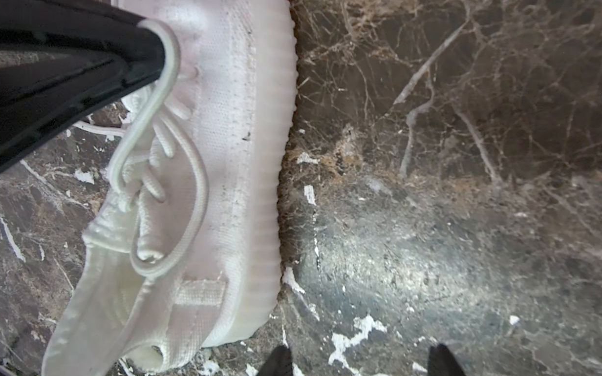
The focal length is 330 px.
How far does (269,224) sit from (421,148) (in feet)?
0.304

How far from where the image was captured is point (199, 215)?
157mm

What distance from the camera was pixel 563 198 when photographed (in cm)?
12.4

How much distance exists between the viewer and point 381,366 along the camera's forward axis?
0.194 meters

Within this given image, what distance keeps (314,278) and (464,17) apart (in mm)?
155

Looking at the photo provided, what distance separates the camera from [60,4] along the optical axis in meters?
0.110

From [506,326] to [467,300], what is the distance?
21 millimetres

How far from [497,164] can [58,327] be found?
211mm

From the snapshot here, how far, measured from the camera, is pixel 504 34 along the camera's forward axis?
0.403 ft

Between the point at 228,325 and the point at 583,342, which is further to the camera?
the point at 228,325

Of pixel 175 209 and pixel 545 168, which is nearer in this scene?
pixel 545 168

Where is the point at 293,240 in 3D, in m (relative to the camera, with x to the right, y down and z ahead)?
(-0.003, 0.030, 0.207)

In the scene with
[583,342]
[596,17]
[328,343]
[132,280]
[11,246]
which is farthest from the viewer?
[11,246]

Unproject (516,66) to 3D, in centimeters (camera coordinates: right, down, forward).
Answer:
(9.0, -4.8, 12.3)

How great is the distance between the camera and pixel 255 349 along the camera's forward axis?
248 mm

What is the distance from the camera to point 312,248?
201 millimetres

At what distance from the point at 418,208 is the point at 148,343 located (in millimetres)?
140

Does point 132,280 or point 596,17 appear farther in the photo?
point 132,280

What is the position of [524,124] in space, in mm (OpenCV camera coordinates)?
(96, -25, 126)

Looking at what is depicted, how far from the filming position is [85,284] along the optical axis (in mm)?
179

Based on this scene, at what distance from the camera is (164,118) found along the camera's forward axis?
164 millimetres

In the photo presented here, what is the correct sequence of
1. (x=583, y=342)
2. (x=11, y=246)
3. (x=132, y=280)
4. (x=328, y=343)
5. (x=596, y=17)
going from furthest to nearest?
(x=11, y=246), (x=328, y=343), (x=132, y=280), (x=583, y=342), (x=596, y=17)

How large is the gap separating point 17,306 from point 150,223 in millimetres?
383
